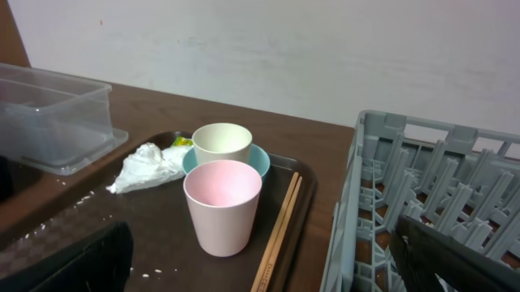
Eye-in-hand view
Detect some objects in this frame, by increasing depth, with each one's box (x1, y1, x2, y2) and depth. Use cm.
- wooden chopsticks: [251, 172, 302, 292]; 25.8 cm
- dark brown tray: [0, 148, 317, 291]; 28.0 cm
- pink cup: [184, 160, 262, 257]; 29.9 cm
- white cup: [193, 123, 253, 165]; 35.4 cm
- clear plastic container: [0, 63, 128, 175]; 36.9 cm
- blue bowl: [183, 144, 271, 182]; 37.5 cm
- crumpled white tissue: [106, 143, 191, 194]; 37.6 cm
- gray dish rack: [320, 110, 520, 292]; 39.3 cm
- yellow wrapper: [171, 136, 193, 147]; 45.7 cm

